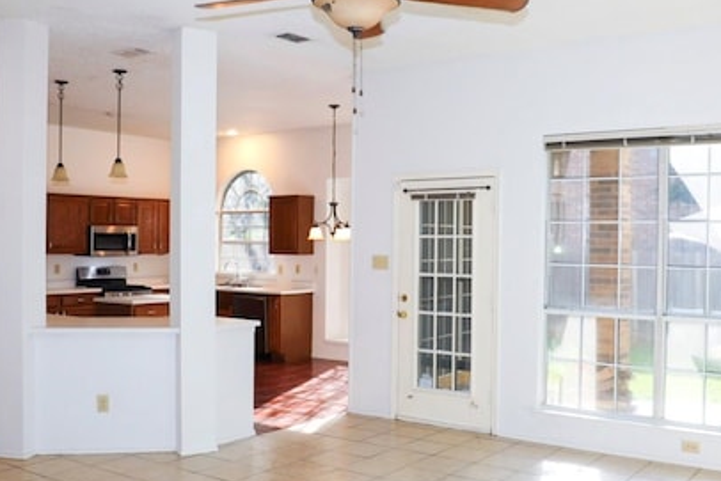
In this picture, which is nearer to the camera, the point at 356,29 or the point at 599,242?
the point at 356,29

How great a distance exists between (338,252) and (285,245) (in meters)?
0.65

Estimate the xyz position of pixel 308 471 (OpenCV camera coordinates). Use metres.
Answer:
(-0.33, 1.47, 4.85)

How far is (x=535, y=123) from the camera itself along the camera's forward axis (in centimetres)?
552

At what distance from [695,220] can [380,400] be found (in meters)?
2.83

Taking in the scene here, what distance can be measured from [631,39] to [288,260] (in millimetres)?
5465

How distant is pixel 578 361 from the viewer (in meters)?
5.40

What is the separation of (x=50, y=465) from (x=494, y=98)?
156 inches

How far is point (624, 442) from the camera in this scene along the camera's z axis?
16.8 ft

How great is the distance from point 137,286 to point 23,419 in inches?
180

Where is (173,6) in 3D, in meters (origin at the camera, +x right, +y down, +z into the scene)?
(-1.13, -1.41, 4.65)

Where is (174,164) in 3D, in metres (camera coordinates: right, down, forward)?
(-1.25, -0.52, 5.22)

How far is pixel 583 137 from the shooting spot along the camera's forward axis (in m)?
5.31

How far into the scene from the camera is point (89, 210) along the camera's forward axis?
936 centimetres

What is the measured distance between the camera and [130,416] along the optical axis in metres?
5.24

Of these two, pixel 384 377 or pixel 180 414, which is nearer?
pixel 180 414

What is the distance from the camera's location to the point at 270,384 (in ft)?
25.5

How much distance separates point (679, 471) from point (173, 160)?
3.89m

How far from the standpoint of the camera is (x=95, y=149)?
31.7ft

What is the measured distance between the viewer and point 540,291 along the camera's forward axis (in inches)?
216

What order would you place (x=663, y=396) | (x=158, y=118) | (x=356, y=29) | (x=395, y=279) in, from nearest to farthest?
1. (x=356, y=29)
2. (x=663, y=396)
3. (x=395, y=279)
4. (x=158, y=118)

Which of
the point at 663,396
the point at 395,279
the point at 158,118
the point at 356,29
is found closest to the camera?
the point at 356,29

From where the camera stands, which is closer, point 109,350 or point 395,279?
point 109,350
